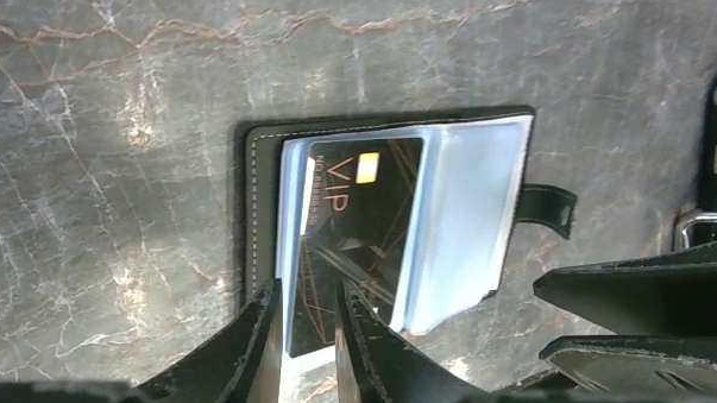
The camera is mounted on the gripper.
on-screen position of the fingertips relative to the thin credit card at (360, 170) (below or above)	below
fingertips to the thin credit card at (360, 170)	5.7 centimeters
